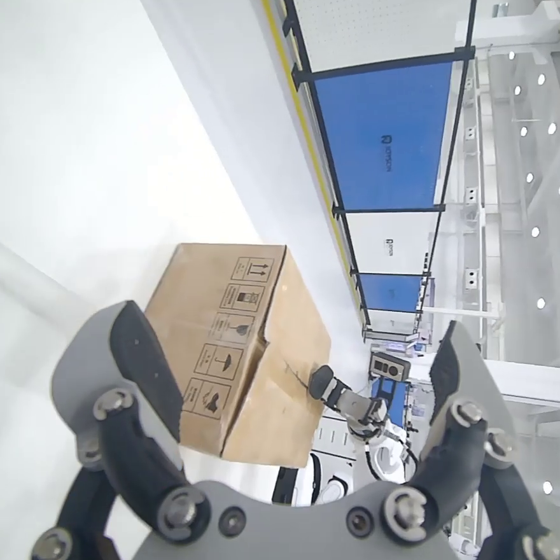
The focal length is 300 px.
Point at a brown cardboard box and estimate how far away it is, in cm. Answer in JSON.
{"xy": [235, 318], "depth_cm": 33.4}
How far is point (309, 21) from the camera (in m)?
1.820
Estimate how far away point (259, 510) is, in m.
0.060
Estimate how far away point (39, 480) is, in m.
0.271
